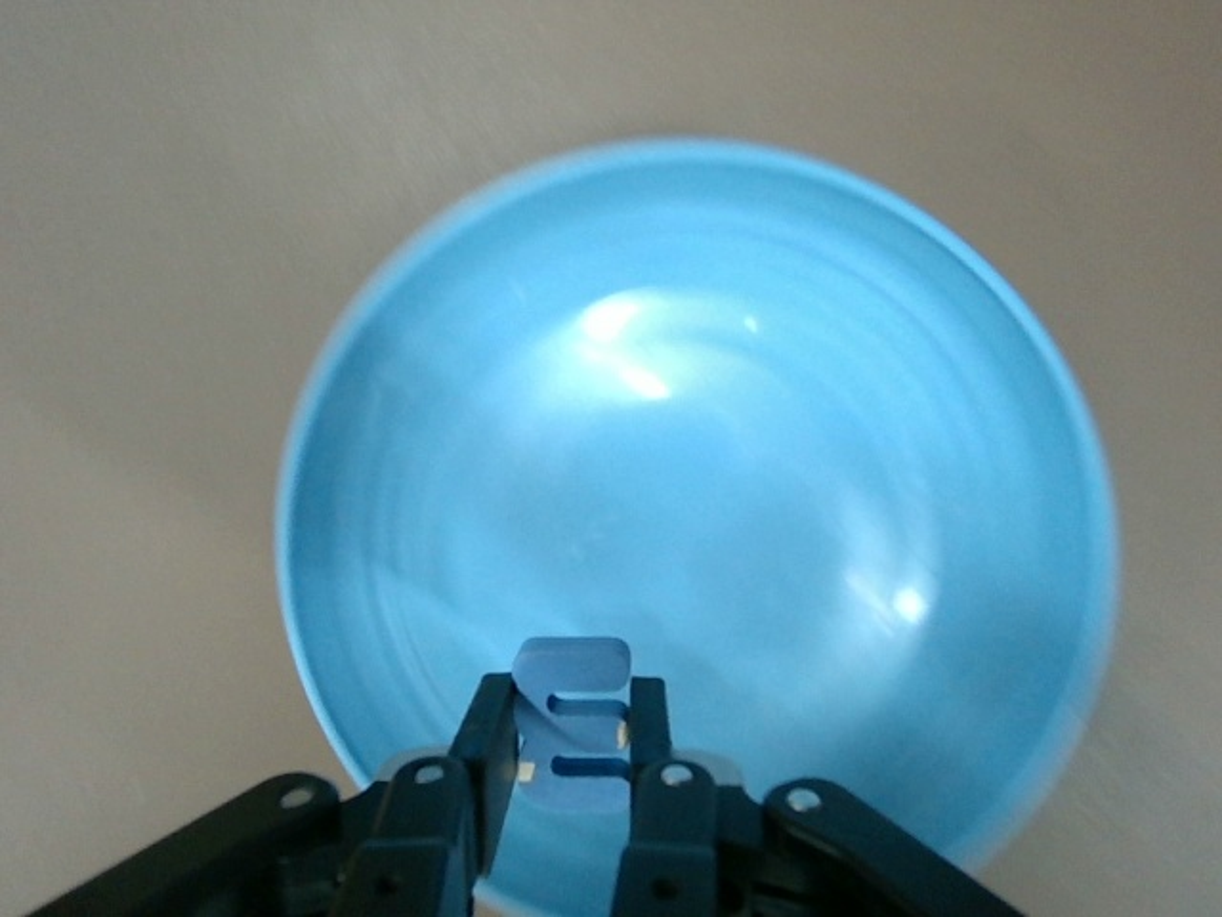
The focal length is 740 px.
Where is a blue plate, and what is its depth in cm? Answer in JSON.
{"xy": [690, 400], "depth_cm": 19.0}
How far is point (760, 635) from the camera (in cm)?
19.5
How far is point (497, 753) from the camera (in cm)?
13.5
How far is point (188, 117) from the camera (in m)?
0.200
